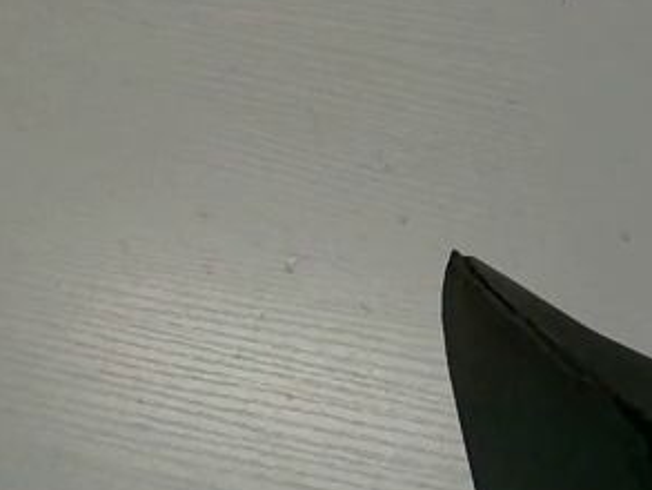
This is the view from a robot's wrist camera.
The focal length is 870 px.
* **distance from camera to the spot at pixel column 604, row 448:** 3.5 inches
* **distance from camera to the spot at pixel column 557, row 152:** 13.8 inches
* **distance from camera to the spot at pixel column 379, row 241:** 13.2 inches
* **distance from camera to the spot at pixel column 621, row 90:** 14.2 inches
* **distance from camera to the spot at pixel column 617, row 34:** 14.6 inches
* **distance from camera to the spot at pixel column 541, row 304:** 4.8 inches
